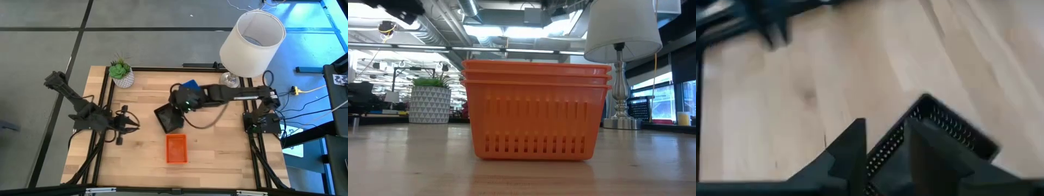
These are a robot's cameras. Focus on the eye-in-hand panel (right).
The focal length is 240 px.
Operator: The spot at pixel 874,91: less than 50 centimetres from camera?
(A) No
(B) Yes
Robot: B
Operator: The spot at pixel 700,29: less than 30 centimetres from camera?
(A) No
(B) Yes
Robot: A
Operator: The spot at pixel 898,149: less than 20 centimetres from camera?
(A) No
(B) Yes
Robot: A
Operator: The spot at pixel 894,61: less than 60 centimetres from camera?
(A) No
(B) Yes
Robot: B
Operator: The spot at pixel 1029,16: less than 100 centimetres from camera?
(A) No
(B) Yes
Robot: B
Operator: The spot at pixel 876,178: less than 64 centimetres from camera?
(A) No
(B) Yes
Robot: B
